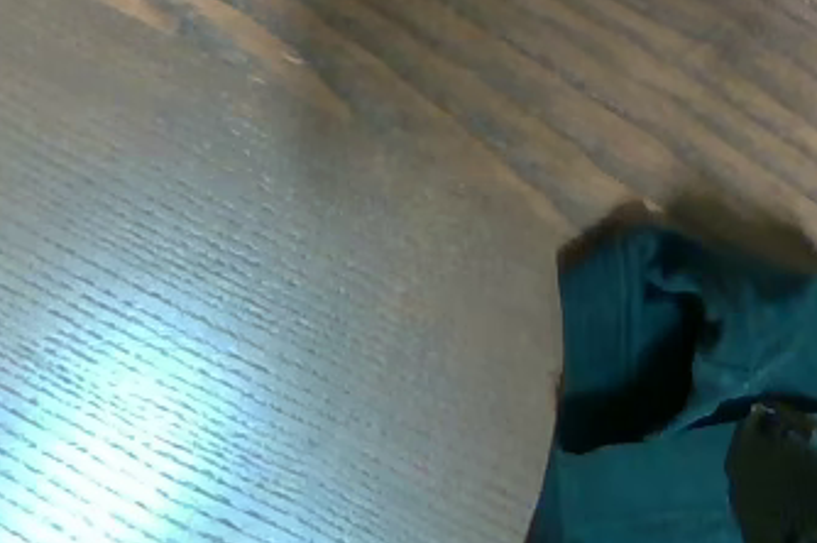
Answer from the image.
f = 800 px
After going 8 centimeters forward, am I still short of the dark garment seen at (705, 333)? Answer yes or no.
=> Yes.
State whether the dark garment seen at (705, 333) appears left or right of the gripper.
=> right
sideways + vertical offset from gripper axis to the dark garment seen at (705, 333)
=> Right by 9.7 centimeters, then down by 6.6 centimeters.
